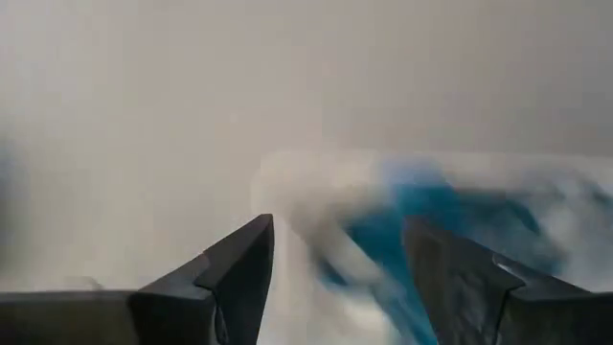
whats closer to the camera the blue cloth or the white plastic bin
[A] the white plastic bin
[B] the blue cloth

B

